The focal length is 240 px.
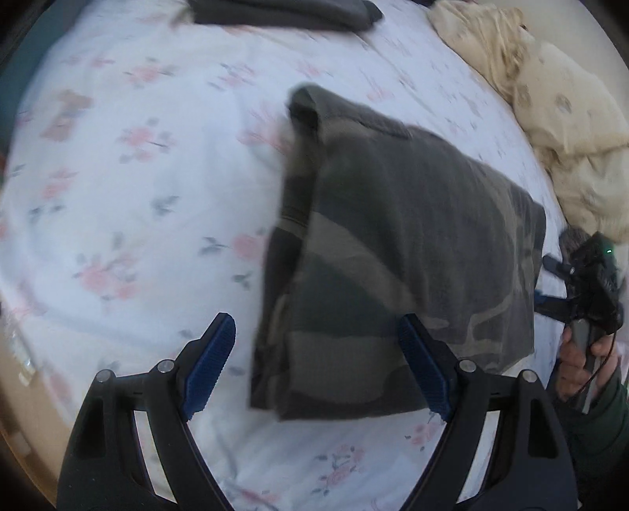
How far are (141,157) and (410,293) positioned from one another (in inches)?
7.36

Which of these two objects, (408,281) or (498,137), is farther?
(498,137)

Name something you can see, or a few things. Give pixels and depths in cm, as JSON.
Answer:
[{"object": "sheet", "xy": [138, 177], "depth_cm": 11.7}, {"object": "pants", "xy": [397, 251], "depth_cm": 12.3}]

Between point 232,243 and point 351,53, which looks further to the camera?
point 351,53

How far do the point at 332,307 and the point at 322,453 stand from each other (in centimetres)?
10.8

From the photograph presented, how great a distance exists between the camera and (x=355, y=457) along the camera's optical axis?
0.409 feet

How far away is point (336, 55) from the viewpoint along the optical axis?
199 mm

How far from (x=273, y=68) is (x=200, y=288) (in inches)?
7.57

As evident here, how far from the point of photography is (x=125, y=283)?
0.343 feet

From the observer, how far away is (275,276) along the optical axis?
13.3 centimetres

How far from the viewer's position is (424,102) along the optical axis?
228 mm

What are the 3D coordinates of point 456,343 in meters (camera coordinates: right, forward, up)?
(0.098, 0.139, -0.063)

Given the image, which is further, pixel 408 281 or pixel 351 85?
pixel 351 85

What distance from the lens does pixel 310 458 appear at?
0.380ft

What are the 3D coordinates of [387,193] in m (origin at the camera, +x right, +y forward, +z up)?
(0.039, 0.124, 0.032)

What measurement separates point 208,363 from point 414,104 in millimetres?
294

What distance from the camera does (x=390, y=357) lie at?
11.3 centimetres

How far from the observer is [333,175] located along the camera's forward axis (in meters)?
0.122
